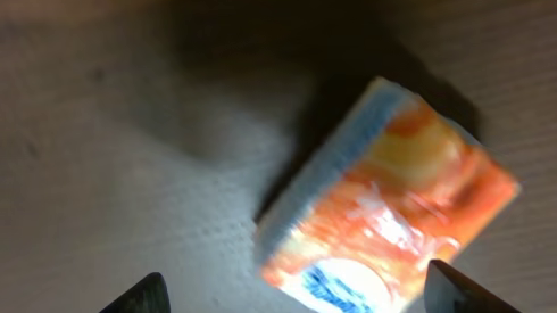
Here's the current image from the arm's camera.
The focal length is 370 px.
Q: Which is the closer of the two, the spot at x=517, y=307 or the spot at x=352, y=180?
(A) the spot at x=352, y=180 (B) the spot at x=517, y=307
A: A
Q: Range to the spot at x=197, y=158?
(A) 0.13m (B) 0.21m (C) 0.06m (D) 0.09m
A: A
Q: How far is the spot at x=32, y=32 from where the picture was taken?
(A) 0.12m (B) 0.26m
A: A
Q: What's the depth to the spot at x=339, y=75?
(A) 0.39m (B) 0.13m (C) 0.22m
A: B
